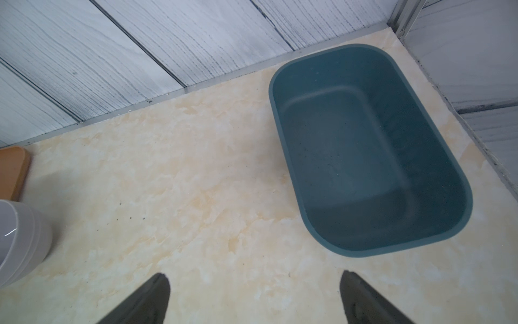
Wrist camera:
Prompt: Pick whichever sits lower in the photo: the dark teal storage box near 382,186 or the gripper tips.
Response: the gripper tips

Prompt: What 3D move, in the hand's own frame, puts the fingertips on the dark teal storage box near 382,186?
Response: right 16.8 centimeters, then down 3.6 centimeters, then forward 15.0 centimeters

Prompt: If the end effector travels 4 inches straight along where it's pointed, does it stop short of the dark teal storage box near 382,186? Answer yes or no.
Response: yes

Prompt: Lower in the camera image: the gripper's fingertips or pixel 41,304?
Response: pixel 41,304

